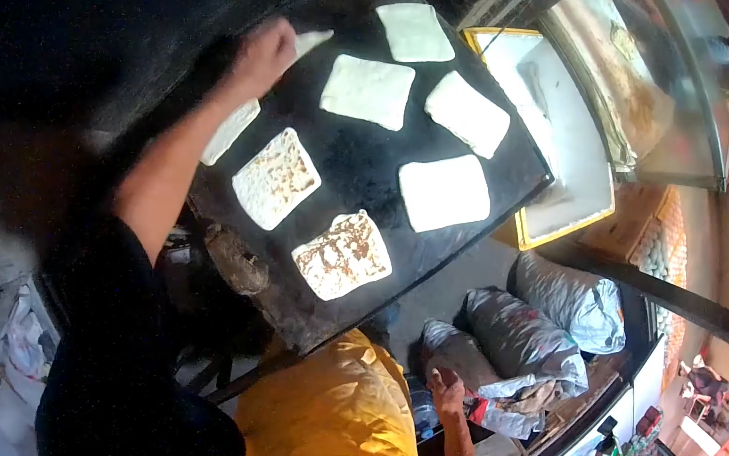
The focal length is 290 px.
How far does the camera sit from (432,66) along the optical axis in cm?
45.4

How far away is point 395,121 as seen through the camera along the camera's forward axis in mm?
460

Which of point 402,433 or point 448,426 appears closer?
point 402,433

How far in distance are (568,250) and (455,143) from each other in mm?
994

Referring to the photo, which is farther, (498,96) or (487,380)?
(487,380)

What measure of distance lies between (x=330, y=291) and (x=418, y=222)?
19.1 cm

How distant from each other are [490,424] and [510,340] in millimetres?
344

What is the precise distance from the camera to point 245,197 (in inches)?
18.60

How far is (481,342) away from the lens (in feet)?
3.39

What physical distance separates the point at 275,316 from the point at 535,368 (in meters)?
0.83

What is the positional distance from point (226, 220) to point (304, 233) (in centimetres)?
15.3

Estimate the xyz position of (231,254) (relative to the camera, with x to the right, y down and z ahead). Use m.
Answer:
(-0.217, 0.042, 0.439)

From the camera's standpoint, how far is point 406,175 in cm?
46.4

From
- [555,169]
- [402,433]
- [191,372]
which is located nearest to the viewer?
[402,433]

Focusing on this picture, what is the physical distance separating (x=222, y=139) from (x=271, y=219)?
0.18 m

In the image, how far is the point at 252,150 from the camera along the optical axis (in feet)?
1.51

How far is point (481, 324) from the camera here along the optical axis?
110.4cm

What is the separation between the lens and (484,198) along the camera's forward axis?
0.48m

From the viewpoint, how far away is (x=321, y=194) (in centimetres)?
47.8

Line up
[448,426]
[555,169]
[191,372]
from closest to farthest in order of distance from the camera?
[448,426], [191,372], [555,169]

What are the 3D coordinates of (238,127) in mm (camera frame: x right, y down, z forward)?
(-221, -181, 457)

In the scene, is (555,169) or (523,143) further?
(555,169)

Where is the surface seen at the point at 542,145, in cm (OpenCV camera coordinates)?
(66.0, -31.2, 89.7)
